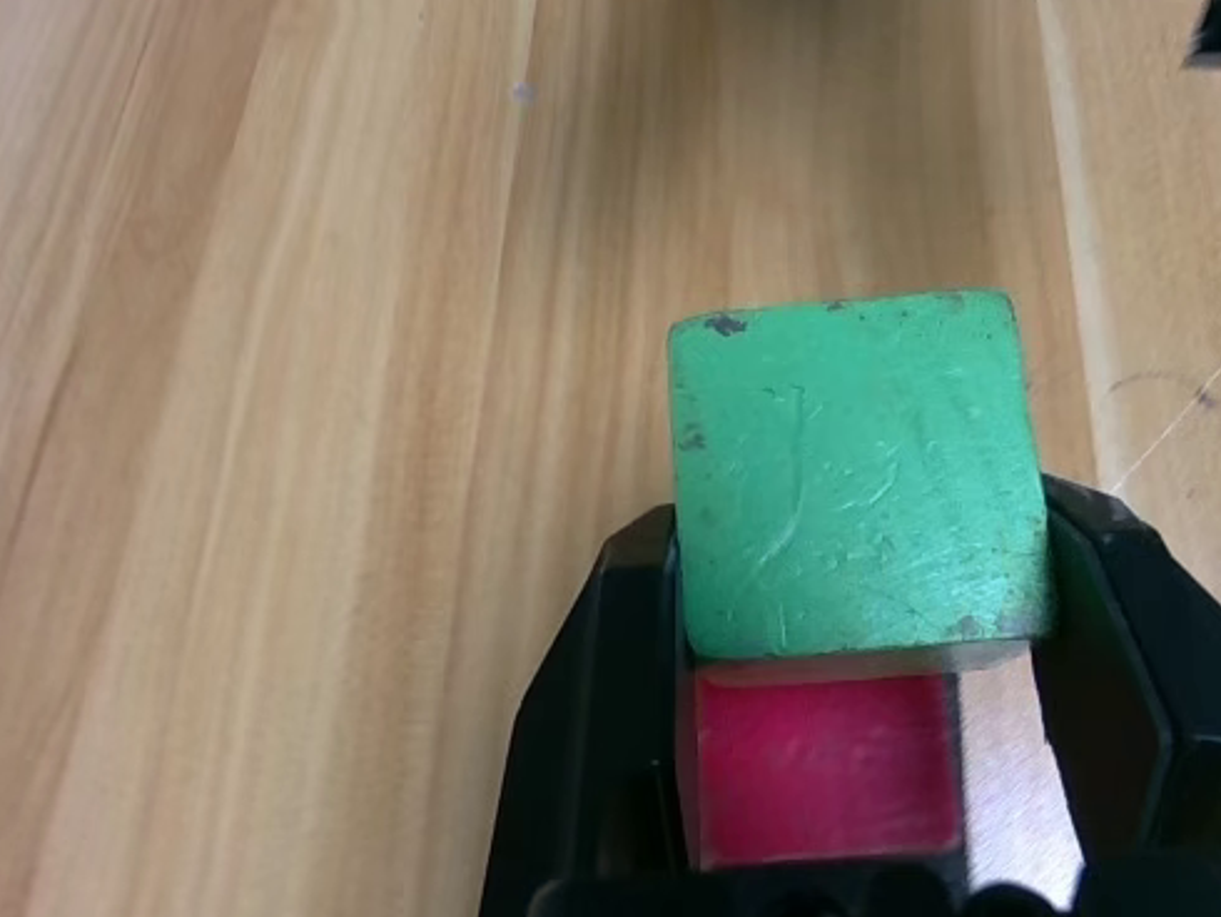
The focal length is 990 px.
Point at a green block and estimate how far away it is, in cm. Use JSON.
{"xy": [858, 492], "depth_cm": 11.2}
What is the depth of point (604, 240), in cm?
24.4
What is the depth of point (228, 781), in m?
0.203
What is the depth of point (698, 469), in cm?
11.4
